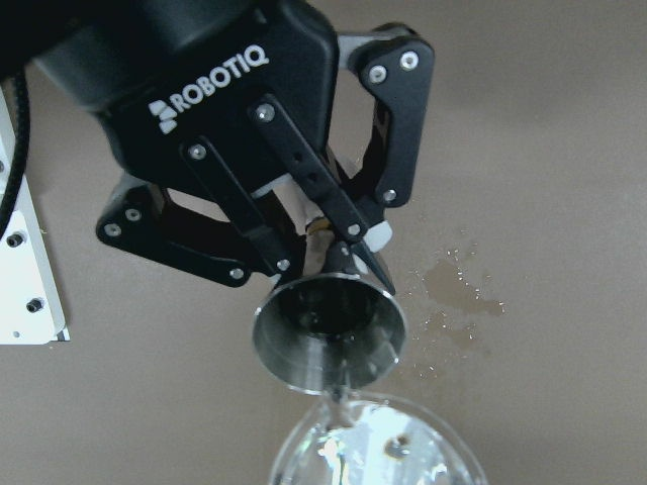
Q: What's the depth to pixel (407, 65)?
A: 0.142 m
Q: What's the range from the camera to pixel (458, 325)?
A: 0.380 m
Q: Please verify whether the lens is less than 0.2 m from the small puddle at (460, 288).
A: nope
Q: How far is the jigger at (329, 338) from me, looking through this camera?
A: 0.166 m
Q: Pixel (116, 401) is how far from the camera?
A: 0.448 m
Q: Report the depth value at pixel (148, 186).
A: 0.170 m
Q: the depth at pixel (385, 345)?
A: 0.152 m
